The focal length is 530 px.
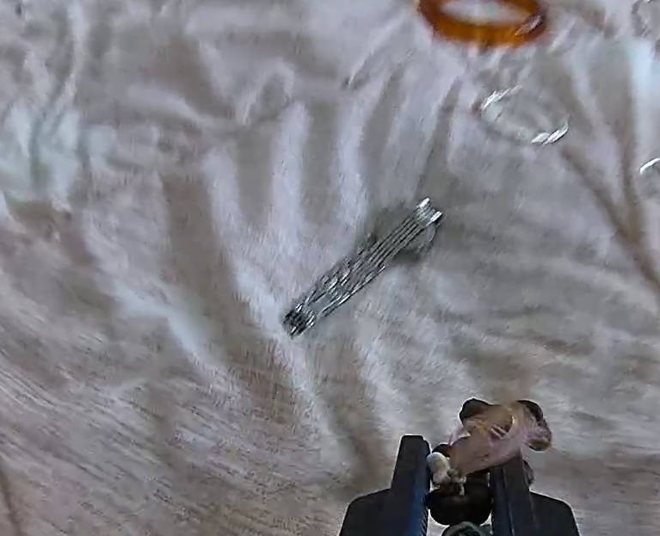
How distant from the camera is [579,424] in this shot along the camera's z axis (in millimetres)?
161

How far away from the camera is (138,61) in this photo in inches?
10.54

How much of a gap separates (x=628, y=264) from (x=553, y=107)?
88 millimetres

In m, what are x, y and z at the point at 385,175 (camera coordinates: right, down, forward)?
(0.022, -0.038, 0.215)

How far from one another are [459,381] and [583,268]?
6.6cm

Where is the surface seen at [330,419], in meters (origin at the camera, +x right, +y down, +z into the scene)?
(-0.001, 0.050, 0.172)

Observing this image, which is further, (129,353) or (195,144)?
(195,144)

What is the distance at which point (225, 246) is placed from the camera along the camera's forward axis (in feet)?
0.666

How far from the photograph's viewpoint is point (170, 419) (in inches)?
6.82

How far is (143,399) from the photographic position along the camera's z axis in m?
0.179

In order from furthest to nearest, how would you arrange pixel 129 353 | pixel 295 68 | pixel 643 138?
pixel 295 68 > pixel 643 138 > pixel 129 353

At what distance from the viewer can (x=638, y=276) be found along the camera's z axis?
7.12 inches

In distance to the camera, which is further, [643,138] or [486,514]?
[643,138]

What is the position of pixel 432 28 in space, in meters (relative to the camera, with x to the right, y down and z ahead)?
(0.051, -0.134, 0.271)

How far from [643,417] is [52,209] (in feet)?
0.885

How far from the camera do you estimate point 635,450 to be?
0.152 metres

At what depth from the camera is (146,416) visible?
176 millimetres

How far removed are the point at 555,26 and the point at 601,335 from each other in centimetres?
20.0

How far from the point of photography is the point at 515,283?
188mm

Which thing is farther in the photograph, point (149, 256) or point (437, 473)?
point (149, 256)

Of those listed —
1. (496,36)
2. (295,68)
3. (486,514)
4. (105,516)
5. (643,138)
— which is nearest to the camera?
(486,514)

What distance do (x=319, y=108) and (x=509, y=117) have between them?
86mm
